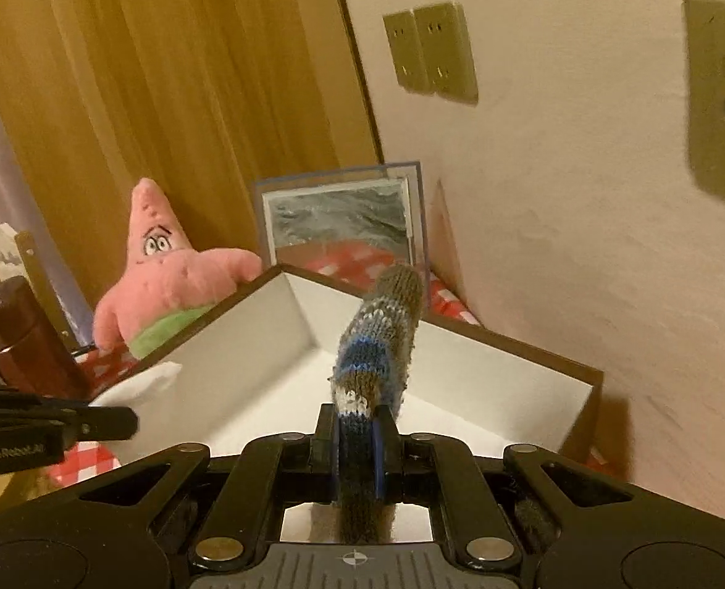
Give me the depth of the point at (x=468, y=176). 426 millimeters.
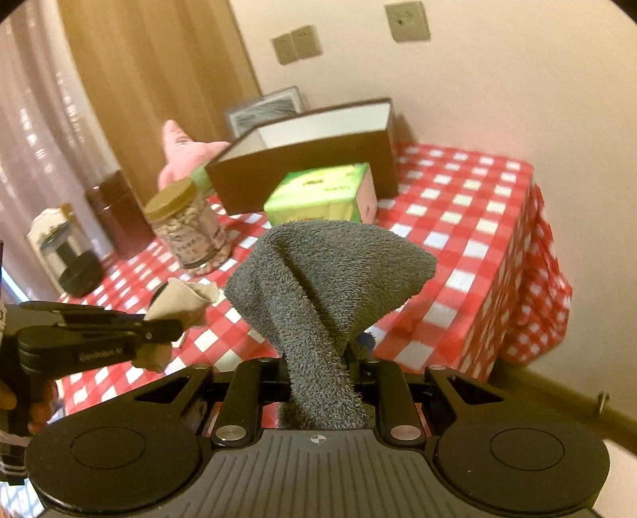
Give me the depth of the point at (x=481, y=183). 428 millimeters.
